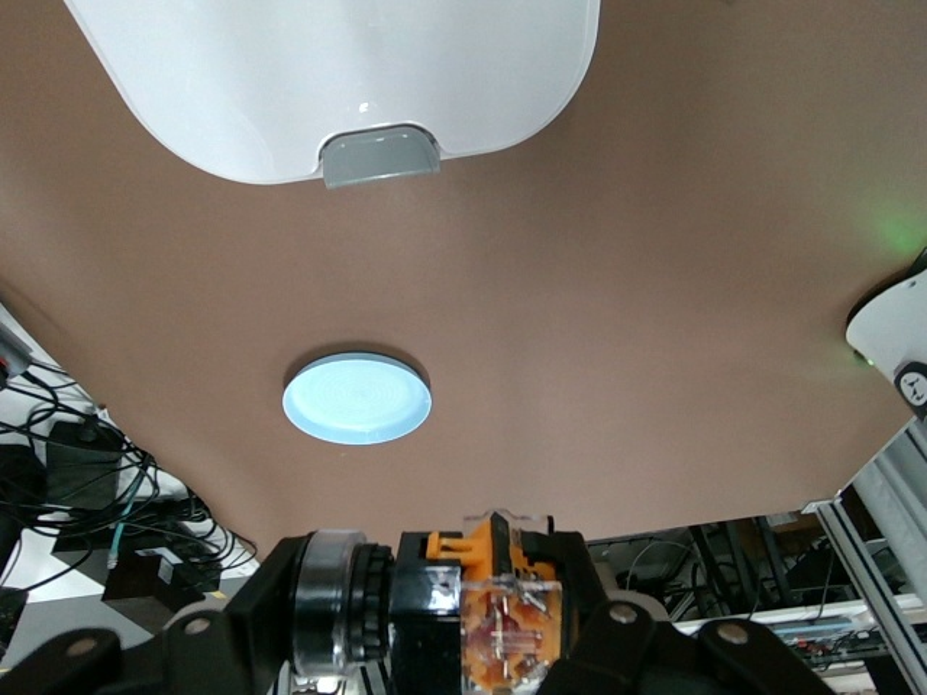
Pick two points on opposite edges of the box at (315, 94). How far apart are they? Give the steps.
Actual span ≈ 22.8 cm
Edges: (120, 94), (574, 94)
Span in the image = 574 − 120 = 454 px
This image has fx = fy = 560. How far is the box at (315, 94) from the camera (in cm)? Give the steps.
Distance from the camera = focal length × actual span ÷ span in the image = 560 × 22.8 ÷ 454 = 28.1 cm
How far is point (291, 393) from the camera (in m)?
0.704
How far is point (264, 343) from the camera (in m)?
0.642
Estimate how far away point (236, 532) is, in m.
1.017
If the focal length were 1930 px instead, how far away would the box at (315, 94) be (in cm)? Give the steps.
Distance from the camera = focal length × actual span ÷ span in the image = 1930 × 22.8 ÷ 454 = 96.9 cm
